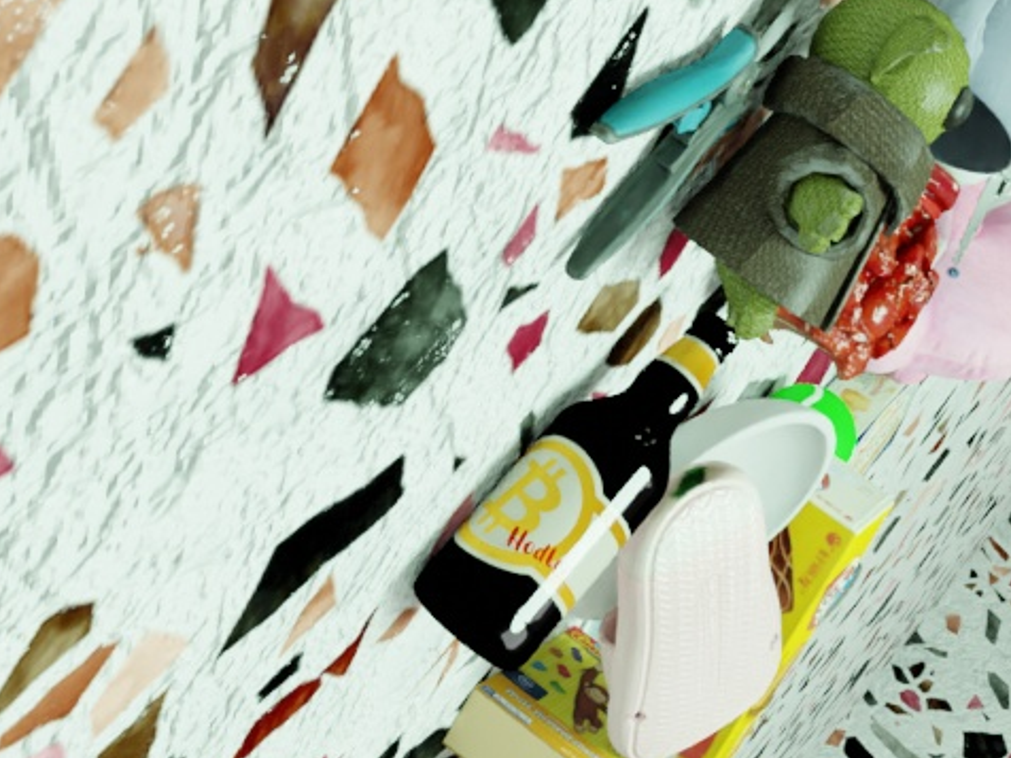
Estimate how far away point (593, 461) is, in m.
0.82
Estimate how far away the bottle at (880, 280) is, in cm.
95.1
